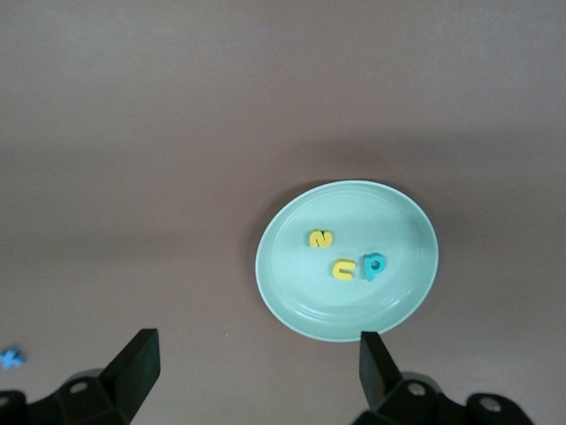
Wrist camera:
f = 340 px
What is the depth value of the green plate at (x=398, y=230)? 38 cm
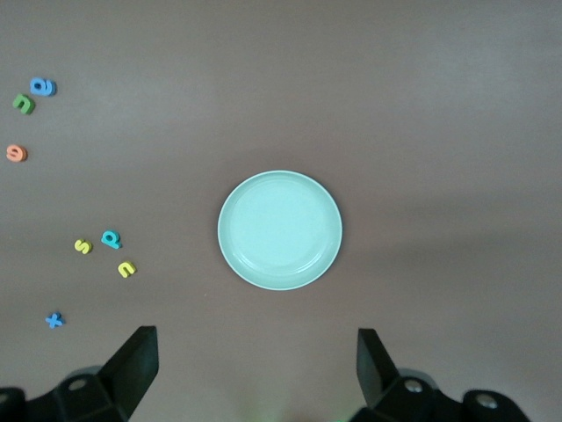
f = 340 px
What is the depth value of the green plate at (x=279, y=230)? 56 cm
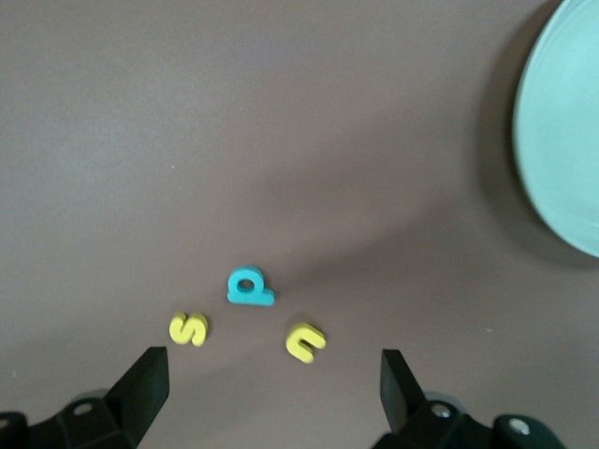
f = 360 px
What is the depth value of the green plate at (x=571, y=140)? 24 cm
